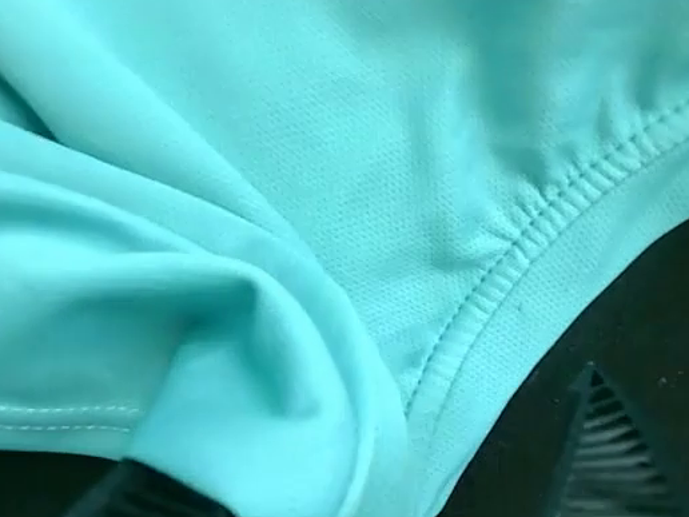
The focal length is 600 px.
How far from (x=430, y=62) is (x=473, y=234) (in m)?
0.037

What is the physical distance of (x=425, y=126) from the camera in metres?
0.128

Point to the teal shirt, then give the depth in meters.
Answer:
[299, 162], 0.126 meters

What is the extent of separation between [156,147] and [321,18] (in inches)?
1.63

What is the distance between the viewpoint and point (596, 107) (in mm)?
129

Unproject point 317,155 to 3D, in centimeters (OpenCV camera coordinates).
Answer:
(-0.6, -2.1, 12.6)

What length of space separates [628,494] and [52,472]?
12.9cm

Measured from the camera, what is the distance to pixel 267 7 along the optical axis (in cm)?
12.1

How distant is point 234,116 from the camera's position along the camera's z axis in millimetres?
124

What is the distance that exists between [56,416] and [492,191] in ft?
0.335

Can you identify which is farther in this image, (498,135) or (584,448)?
(498,135)

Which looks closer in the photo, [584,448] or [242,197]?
[584,448]

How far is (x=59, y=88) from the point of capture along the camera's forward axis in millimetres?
116

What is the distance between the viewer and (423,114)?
0.419 feet

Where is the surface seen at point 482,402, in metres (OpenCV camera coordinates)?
(0.031, 0.032, 0.132)

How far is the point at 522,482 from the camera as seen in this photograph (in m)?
0.158

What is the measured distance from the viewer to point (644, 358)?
0.155 meters
